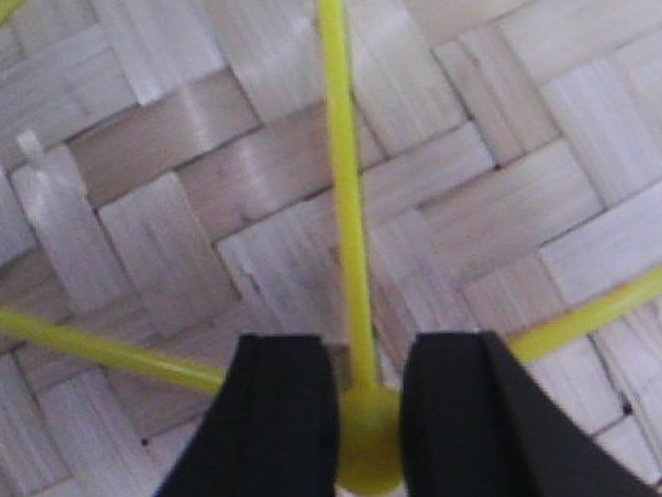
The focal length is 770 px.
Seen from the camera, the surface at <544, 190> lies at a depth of 13.5 centimeters.
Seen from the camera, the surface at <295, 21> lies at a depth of 13.3 centimeters.
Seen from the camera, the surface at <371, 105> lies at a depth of 13.3 centimeters.
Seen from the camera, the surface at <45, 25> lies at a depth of 13.9 centimeters.
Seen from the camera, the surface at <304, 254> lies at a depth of 13.3 centimeters.
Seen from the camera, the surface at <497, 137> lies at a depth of 13.4 centimeters.
